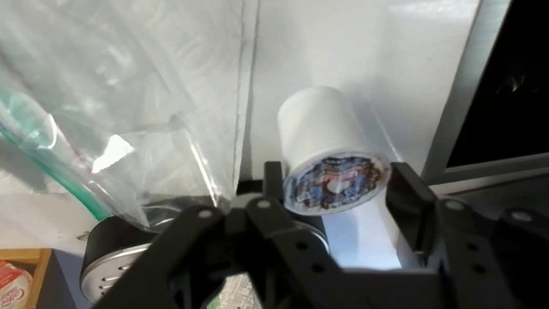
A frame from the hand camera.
**Work out how far the pod at [318, 123] is from the spot at [342, 184]. Answer in metres. No need to be exact. Return JSON.**
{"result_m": 0.03}

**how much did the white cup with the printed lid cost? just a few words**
can't tell from a photo

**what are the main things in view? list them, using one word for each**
pod, bag, gripper

**Check whether the distance from the camera to the spot at [322, 189] is below 0.3 m. Return JSON.**
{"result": true}

**Estimate how far from the lens the pod at [318, 123] is. Answer in metres. No need to be exact. Return JSON.**
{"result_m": 0.16}

**How far apart, point to point, are the spot at [264, 3] and the spot at [304, 251]? Answer in metres. No need to be exact. Return JSON.**
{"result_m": 0.13}

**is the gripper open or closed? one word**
open

